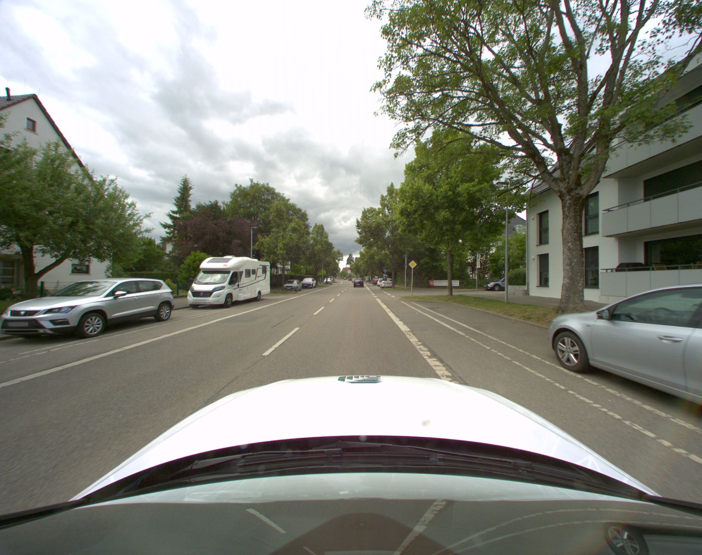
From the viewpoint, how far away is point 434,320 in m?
9.18

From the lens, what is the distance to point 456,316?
10.0 meters

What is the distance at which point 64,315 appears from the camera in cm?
655

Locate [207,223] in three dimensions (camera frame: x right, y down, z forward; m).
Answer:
(-15.36, -5.36, 27.13)

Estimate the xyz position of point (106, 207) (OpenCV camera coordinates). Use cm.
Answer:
(-1239, -335, 1306)

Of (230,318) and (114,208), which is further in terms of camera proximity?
(114,208)

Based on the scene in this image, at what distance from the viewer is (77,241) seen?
11.7 m

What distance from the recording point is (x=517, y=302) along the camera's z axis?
13.5 m

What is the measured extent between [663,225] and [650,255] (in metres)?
2.49

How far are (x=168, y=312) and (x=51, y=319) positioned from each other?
365 centimetres

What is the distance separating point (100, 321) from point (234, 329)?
3.48m

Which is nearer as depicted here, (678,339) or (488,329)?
(678,339)

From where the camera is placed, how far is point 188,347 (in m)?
5.91

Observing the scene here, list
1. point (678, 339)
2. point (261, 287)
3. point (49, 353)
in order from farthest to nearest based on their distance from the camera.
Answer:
point (261, 287), point (49, 353), point (678, 339)

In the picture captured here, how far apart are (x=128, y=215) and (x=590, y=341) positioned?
66.1 feet

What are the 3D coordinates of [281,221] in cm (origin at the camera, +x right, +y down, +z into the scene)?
(-802, -580, 2820)

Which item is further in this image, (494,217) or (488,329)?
(494,217)

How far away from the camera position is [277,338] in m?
6.70

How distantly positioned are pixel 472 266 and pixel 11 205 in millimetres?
37064

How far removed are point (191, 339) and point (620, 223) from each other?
17355mm

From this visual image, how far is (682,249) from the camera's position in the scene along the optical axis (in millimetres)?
12496

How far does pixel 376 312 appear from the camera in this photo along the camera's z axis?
11.8 m

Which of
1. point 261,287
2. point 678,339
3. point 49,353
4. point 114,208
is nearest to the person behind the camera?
point 678,339
